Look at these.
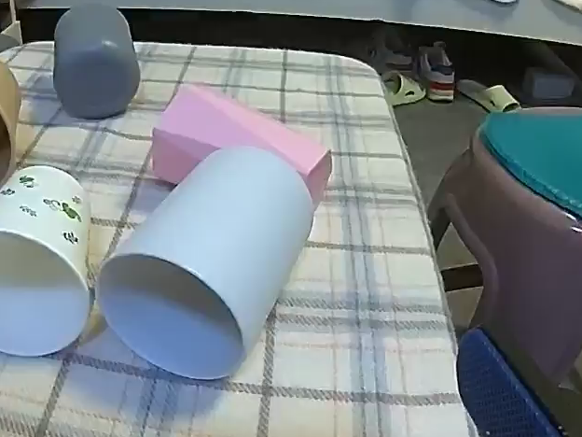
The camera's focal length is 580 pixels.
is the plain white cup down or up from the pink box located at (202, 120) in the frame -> down
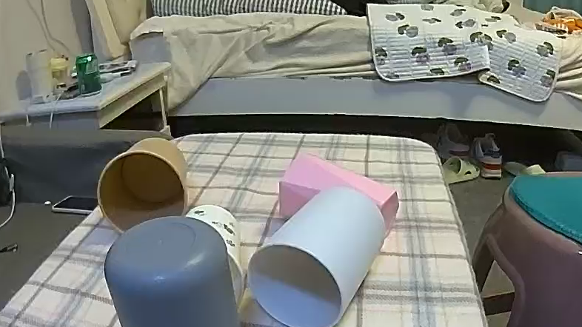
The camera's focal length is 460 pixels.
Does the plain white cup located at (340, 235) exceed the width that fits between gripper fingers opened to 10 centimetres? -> No
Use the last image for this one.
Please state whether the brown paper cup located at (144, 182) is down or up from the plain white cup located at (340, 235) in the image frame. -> up
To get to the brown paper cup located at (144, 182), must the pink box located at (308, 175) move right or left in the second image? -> left
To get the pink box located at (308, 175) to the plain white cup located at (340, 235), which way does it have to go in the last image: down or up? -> down
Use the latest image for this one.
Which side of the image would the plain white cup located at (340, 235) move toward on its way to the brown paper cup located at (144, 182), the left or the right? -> left
